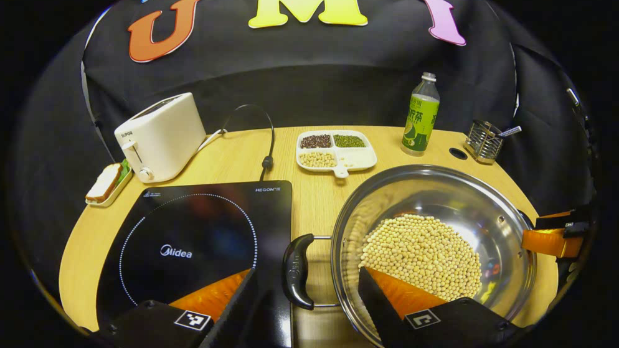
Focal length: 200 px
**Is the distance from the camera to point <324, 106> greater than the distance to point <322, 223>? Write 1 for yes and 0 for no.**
1

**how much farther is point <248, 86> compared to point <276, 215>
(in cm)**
27.5

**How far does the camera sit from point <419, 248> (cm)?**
19.5

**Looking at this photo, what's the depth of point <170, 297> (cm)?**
12.0

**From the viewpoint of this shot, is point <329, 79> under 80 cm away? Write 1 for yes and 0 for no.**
1

